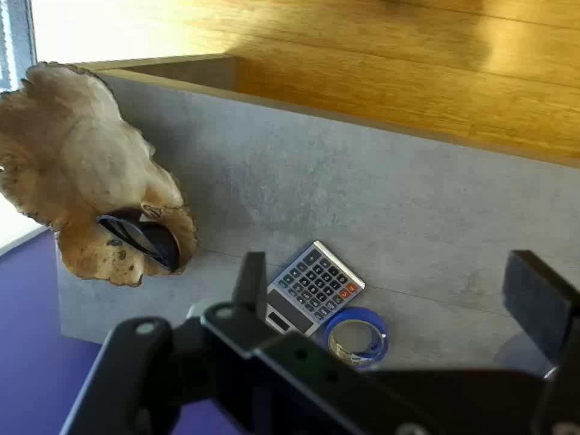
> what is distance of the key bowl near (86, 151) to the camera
From the lens, the key bowl near (86, 151) is about 62.0cm away.
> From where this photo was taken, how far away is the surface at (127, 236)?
Along the camera's viewing axis, the surface at (127, 236) is 62.2cm out.
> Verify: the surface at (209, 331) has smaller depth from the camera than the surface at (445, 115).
yes
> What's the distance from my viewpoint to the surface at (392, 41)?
From the look of it, the surface at (392, 41) is 118.8cm from the camera.
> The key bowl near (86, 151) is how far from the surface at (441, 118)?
Between the surface at (441, 118) and the key bowl near (86, 151), the distance is 95.9cm.
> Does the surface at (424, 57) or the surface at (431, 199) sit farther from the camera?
Comparing the surface at (431, 199) and the surface at (424, 57), the more distant object is the surface at (424, 57).
